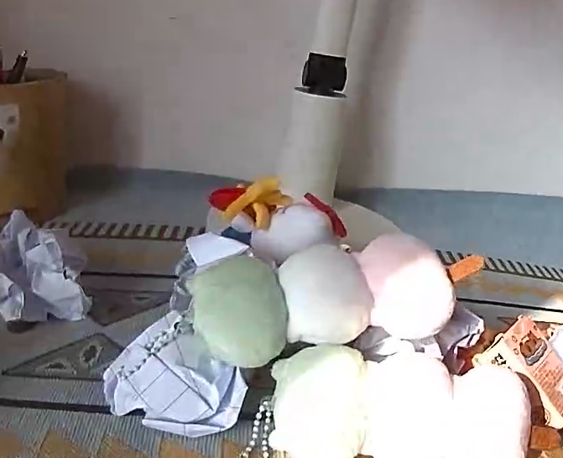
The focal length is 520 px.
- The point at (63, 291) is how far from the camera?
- About 25.9 cm
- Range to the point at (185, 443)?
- About 19.8 cm
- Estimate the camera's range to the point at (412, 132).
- About 47.4 cm
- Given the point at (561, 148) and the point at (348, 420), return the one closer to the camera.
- The point at (348, 420)
